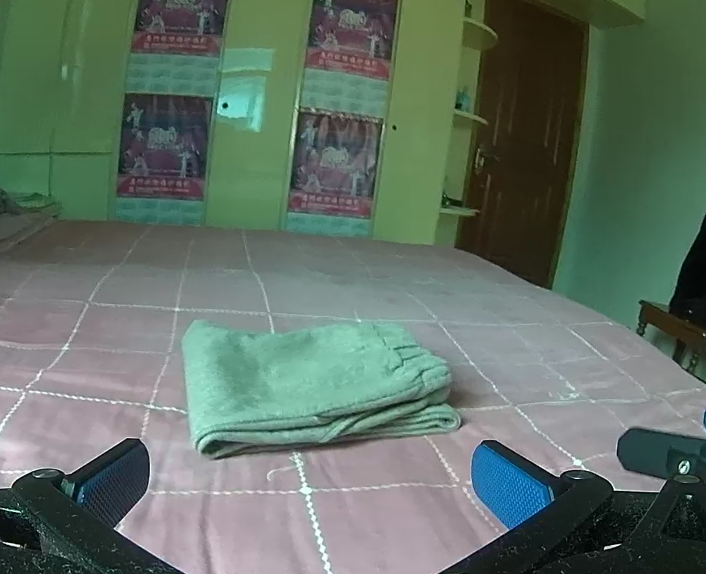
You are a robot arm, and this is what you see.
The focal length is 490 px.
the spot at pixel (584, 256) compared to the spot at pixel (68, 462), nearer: The spot at pixel (68, 462).
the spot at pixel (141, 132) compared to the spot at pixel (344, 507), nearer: The spot at pixel (344, 507).
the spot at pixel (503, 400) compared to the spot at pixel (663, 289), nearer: The spot at pixel (503, 400).
